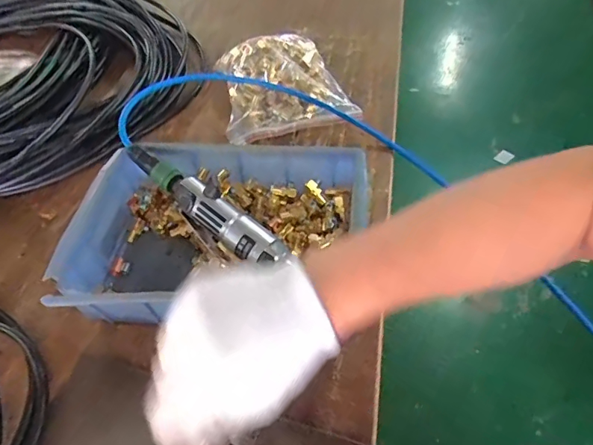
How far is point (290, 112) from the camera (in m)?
0.671
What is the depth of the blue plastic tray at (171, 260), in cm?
49.1
